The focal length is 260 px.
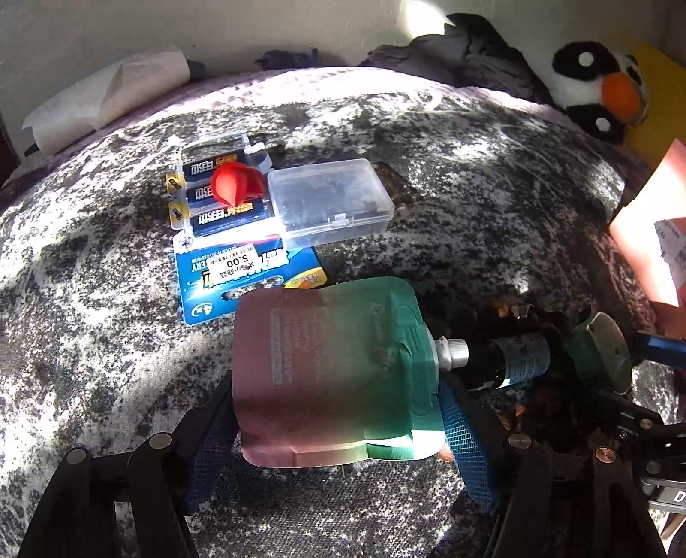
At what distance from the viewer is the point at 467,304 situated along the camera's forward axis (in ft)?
0.544

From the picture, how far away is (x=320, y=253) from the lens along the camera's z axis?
0.590 feet

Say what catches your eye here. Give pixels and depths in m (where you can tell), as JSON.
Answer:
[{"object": "clear plastic case", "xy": [330, 202]}, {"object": "white folded cloth", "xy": [107, 99], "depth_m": 0.243}, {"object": "pink-and-green spout pouch", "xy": [330, 369]}, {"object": "battery pack", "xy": [227, 215], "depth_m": 0.174}, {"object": "red cap", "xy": [234, 185], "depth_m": 0.170}, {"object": "penguin plush", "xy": [600, 90]}]

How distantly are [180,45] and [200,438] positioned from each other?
586mm

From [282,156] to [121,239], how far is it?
0.450ft

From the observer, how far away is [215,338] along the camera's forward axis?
0.143 m

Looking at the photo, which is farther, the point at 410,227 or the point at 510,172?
the point at 510,172

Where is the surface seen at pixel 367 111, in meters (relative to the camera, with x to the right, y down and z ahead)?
(0.026, -0.180, 0.280)

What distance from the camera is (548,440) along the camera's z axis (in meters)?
0.119

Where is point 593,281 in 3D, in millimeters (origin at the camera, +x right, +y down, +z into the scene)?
(199, -4, 185)

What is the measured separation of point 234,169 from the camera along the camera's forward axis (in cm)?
17.5

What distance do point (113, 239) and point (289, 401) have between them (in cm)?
18.2

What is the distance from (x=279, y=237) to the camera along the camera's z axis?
0.601ft

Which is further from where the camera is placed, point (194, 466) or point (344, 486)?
point (344, 486)

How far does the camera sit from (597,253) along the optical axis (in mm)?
205

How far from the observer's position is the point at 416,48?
1.344 ft

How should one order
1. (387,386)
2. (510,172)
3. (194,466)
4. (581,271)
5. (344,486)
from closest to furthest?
(194,466), (387,386), (344,486), (581,271), (510,172)

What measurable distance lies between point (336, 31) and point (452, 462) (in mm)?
592
